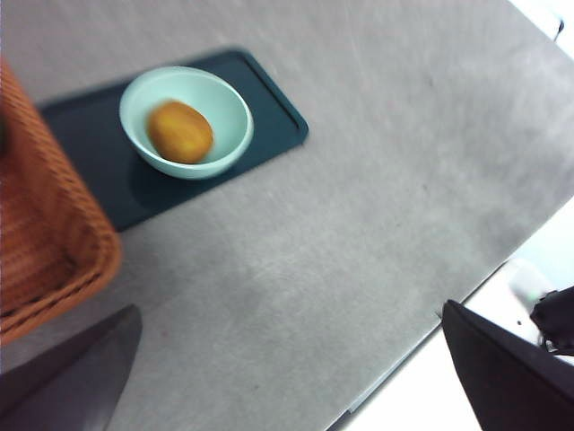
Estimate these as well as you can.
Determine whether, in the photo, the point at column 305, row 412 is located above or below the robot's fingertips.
below

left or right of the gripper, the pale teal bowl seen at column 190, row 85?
left

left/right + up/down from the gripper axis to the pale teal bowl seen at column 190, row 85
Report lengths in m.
left 0.110, up 0.049

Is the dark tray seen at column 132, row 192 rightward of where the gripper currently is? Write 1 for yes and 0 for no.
0

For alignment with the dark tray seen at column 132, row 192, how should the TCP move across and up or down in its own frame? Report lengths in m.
left 0.160, down 0.048

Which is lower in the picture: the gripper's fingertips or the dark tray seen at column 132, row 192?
the gripper's fingertips

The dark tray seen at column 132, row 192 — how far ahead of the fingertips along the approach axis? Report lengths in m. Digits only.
0.280

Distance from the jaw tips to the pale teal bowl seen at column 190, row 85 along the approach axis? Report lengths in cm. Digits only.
34.9

